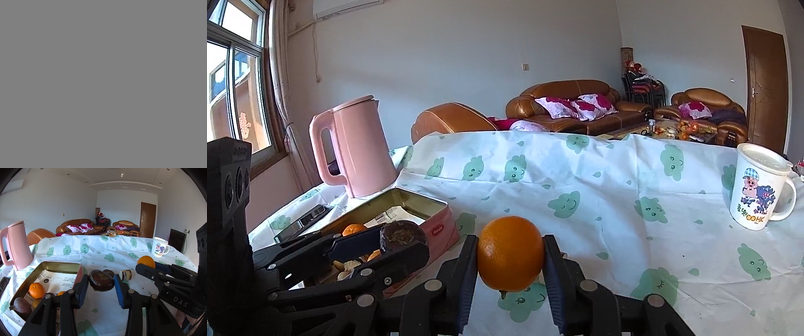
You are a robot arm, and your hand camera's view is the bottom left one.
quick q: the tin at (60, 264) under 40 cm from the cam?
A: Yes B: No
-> A
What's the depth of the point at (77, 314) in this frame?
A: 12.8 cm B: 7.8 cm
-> A
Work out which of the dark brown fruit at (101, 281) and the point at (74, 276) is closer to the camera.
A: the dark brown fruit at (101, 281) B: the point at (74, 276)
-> A
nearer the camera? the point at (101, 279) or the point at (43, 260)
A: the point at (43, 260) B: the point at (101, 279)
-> B
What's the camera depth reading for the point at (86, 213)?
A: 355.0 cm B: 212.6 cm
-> A
